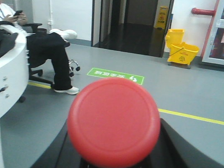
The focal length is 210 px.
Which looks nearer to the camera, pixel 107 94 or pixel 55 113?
pixel 107 94

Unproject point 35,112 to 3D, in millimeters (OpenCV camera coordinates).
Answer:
(-724, 267, 1974)

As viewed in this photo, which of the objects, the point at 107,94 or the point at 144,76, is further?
the point at 144,76

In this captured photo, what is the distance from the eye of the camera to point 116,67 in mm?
3109

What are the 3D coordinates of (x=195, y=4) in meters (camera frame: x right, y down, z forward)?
(1.277, -1.223, 3.137)

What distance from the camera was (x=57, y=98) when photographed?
7.258ft

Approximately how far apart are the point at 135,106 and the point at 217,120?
89.57 inches

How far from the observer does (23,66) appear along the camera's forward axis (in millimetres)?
1177

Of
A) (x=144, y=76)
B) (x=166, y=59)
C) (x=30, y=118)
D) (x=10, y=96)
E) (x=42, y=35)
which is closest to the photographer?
(x=10, y=96)

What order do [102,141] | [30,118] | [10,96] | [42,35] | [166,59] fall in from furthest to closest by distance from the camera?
[166,59], [42,35], [30,118], [10,96], [102,141]

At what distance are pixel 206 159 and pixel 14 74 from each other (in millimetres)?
1107

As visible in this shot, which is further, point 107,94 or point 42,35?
point 42,35

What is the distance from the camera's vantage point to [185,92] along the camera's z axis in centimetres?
255.8

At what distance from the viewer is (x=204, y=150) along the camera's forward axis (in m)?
1.69

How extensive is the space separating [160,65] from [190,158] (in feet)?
11.00

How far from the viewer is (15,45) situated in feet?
3.74

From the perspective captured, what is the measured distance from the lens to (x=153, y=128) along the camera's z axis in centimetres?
8.3

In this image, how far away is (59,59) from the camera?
2180 mm

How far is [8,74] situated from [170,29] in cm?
286.3

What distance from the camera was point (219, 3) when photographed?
2900 millimetres

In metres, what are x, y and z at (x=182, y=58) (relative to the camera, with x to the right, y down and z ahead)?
(1.108, -0.408, 3.232)

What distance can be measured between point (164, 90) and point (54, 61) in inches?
53.38

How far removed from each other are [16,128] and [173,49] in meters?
2.47
